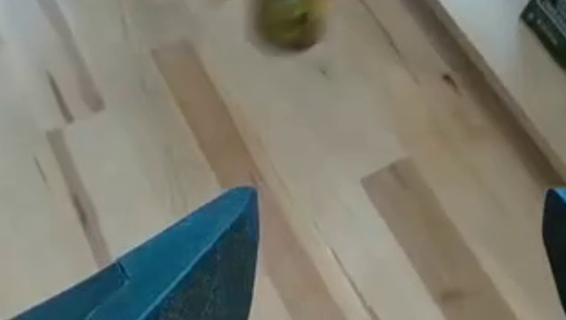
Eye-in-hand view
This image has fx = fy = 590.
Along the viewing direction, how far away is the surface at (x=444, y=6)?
Roughly 437 millimetres from the viewpoint.
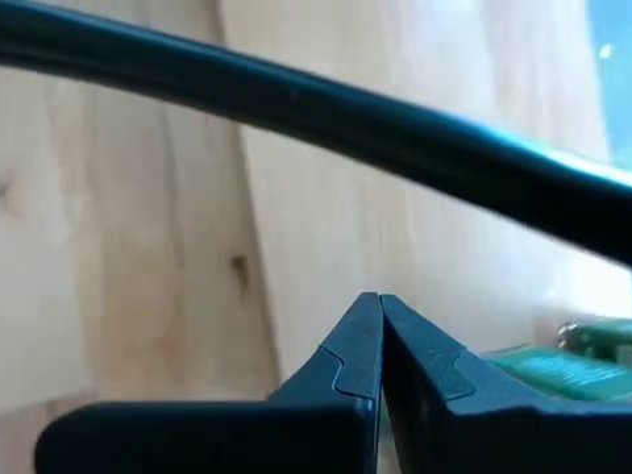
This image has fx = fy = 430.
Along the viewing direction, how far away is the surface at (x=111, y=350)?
Roughly 190 millimetres from the viewpoint.
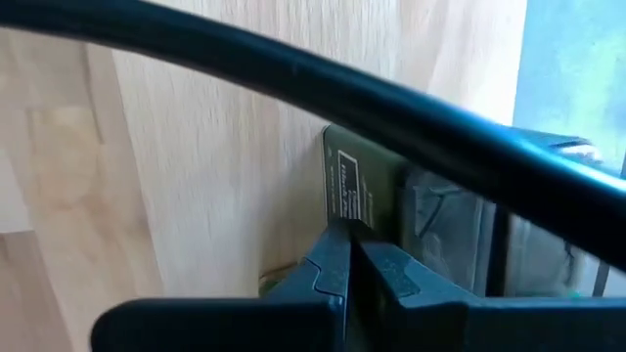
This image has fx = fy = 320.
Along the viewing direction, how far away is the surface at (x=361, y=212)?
Roughly 124 millimetres from the viewpoint.
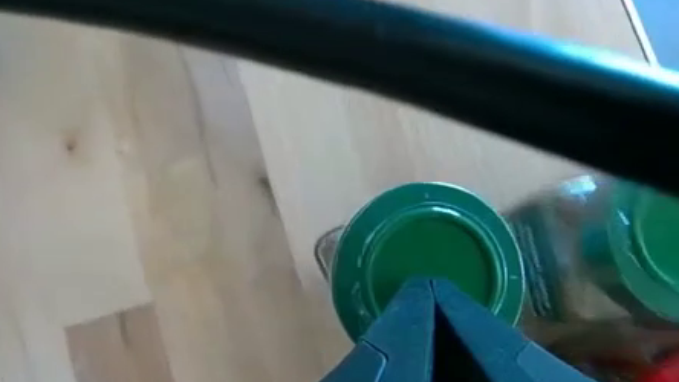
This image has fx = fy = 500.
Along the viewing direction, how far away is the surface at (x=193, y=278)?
Roughly 254 millimetres from the viewpoint.
